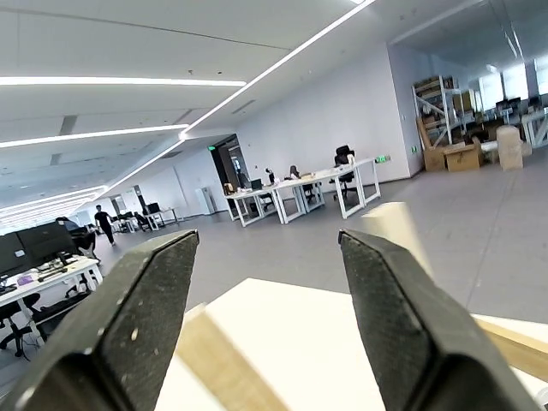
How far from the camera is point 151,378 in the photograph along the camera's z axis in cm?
7.5

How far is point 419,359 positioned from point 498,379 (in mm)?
13

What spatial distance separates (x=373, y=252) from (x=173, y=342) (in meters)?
0.066

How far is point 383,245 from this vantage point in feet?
0.230

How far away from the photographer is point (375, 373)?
0.256ft

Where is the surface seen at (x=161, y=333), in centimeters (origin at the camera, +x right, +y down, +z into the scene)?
(-3.1, 3.2, 7.5)

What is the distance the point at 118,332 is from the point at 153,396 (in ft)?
0.088

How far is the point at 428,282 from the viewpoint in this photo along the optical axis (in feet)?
0.203

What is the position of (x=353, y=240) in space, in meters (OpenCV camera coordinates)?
(0.026, 0.006, 0.082)

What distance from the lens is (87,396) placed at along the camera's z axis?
2.50 inches

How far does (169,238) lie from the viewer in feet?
0.283

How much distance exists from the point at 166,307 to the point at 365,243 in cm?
6.1

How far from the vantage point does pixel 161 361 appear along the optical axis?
0.077 meters

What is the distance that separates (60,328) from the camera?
65 millimetres

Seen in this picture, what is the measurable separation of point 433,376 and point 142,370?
2.81 inches

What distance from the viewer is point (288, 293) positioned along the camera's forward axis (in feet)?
2.143

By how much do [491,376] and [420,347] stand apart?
1.2cm

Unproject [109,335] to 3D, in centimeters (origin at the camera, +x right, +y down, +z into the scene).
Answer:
(-3.9, 2.7, 6.3)
